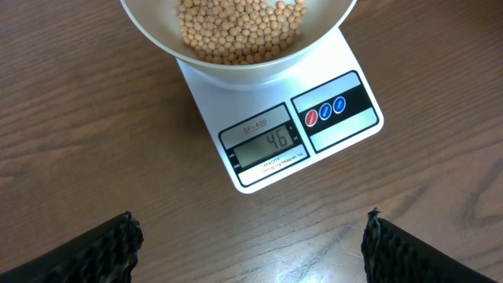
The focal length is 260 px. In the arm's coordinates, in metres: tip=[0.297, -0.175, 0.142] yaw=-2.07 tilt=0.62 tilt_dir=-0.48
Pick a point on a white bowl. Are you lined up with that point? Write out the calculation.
White bowl: at (151, 15)
Where the gripper would land if lowered straight down: (253, 203)
Offset right in the picture ≈ -0.079 m
Offset up in the picture ≈ 0.144 m
Picture right, in the arm's axes = (cos(yaw), sin(yaw)) = (cos(-2.07), sin(-2.07)) = (-0.479, -0.878)
Picture up, in the arm's axes = (-sin(yaw), cos(yaw)) = (0.878, -0.479)
Move = offset right * picture right + offset up * picture up = -0.079 * (-0.479, -0.878) + 0.144 * (0.878, -0.479) = (0.164, 0.000) m
New position = tip + move = (0.297, -0.175) + (0.164, 0.000) = (0.461, -0.175) m
Distance to move = sqrt(0.164^2 + 0.000^2) = 0.164 m
Lined up (within 0.02 m)? 0.164 >= 0.02, so no
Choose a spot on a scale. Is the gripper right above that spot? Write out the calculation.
Scale: at (285, 119)
Where the gripper would land if lowered straight down: (253, 203)
Offset right in the picture ≈ 0.029 m
Offset up in the picture ≈ 0.077 m
Picture right, in the arm's axes = (cos(yaw), sin(yaw)) = (cos(-2.07), sin(-2.07)) = (-0.479, -0.878)
Picture up, in the arm's axes = (-sin(yaw), cos(yaw)) = (0.878, -0.479)
Move = offset right * picture right + offset up * picture up = 0.029 * (-0.479, -0.878) + 0.077 * (0.878, -0.479) = (0.054, -0.062) m
New position = tip + move = (0.297, -0.175) + (0.054, -0.062) = (0.351, -0.237) m
Distance to move = sqrt(0.054^2 + (-0.062)^2) = 0.082 m
Lined up (within 0.02 m)? 0.082 >= 0.02, so no
